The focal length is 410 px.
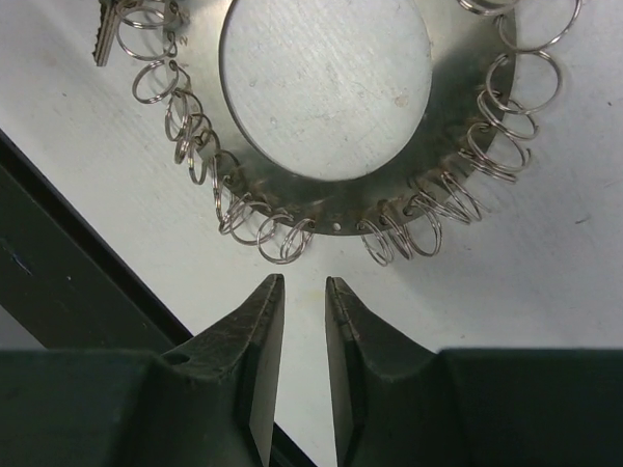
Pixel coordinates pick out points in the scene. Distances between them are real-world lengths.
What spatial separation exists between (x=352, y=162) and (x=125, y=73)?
0.115 meters

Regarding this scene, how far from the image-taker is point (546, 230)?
157 millimetres

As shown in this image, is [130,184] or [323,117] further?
[130,184]

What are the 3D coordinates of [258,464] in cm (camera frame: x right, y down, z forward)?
(-1.0, 4.5, 7.9)

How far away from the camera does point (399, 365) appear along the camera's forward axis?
3.9 centimetres

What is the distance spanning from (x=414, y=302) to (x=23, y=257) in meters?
0.275

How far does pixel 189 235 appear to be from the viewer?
0.735 ft

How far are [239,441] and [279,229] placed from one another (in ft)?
0.469

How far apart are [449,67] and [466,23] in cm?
1.5

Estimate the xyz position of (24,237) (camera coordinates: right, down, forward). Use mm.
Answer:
(-198, 2, 280)

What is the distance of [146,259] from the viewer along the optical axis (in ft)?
0.809

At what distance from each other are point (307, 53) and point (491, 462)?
0.508 ft

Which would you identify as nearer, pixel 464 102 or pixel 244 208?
pixel 464 102

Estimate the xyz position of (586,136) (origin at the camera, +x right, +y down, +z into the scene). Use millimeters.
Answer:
(94, -33, 137)

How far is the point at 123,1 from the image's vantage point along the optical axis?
171mm

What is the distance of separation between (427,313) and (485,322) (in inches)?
1.02

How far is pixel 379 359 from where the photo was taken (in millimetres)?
73

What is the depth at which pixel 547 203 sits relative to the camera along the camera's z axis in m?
0.152

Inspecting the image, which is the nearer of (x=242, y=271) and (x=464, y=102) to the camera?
(x=464, y=102)

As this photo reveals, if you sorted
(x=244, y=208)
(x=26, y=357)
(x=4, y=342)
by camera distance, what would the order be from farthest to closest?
(x=4, y=342) > (x=244, y=208) > (x=26, y=357)

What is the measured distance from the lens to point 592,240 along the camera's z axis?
15.2cm

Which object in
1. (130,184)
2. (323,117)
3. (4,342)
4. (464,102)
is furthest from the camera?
(4,342)

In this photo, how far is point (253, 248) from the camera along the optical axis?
21.3 centimetres
